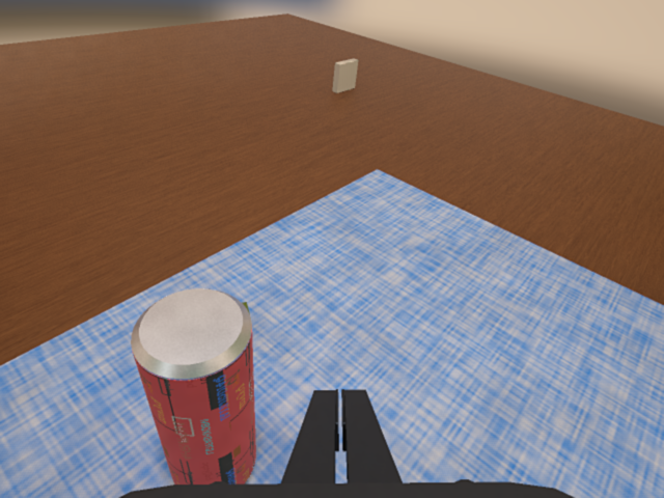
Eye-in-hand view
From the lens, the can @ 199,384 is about 7.1 in away.
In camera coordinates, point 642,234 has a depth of 88.0 in.
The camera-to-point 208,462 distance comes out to 8.8 in.
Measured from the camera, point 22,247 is 67.4 in away.
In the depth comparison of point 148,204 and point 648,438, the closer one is point 648,438.
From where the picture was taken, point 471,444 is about 11.9 in away.
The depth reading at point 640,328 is 16.2 in.
